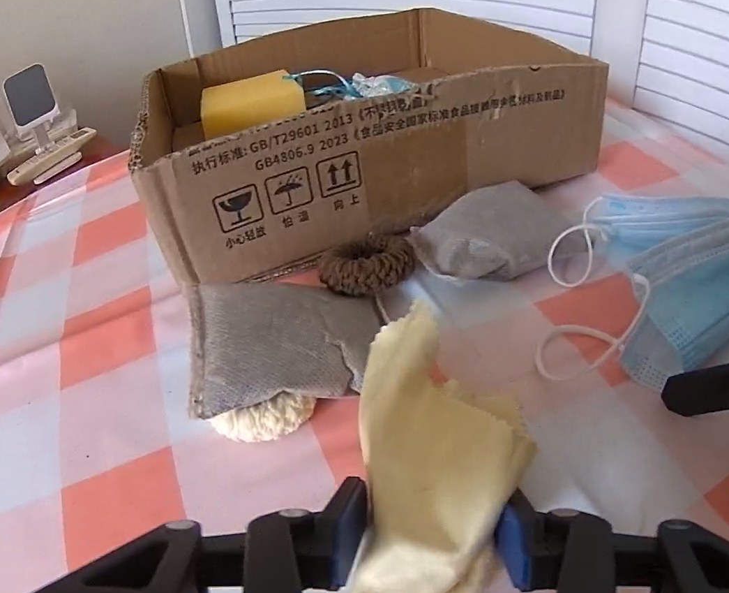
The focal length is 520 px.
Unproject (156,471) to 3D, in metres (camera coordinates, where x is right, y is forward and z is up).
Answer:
(-0.081, 0.180, -0.063)

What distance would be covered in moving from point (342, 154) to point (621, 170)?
0.19 meters

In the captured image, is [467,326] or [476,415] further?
[467,326]

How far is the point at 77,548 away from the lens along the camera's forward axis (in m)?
0.16

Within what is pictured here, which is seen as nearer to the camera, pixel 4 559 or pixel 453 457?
pixel 453 457

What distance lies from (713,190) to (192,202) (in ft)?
1.01

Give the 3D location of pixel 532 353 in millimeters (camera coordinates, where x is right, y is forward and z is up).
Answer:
(67, 200, -22)

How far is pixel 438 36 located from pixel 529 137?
22.1 centimetres

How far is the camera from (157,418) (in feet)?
0.65

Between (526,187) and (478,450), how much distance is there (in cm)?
17.6

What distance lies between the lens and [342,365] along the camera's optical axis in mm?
185

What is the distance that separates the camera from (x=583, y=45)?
1.534 ft

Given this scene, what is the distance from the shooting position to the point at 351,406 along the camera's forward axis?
0.19 m

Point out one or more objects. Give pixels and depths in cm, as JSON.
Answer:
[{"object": "checked tablecloth", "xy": [86, 387], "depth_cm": 21.6}, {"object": "yellow sponge", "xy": [251, 104], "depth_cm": 31.9}, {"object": "cardboard box", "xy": [408, 177], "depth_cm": 24.9}, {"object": "yellow cleaning cloth", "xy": [435, 448], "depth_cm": 13.1}]

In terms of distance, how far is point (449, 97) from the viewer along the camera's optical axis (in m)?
0.23

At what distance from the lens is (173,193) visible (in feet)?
0.68

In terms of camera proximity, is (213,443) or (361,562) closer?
(361,562)

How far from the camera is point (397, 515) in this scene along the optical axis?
117mm
